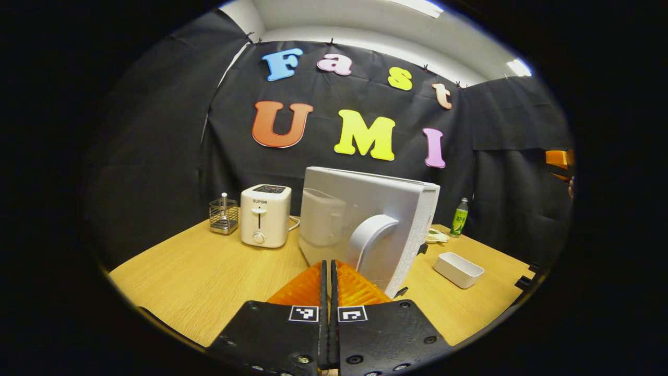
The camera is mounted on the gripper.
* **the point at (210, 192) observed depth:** 706 millimeters.
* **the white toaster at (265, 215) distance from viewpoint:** 369 millimeters.
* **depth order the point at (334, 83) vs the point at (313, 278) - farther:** The point at (334, 83).
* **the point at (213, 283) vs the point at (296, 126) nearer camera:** The point at (213, 283).
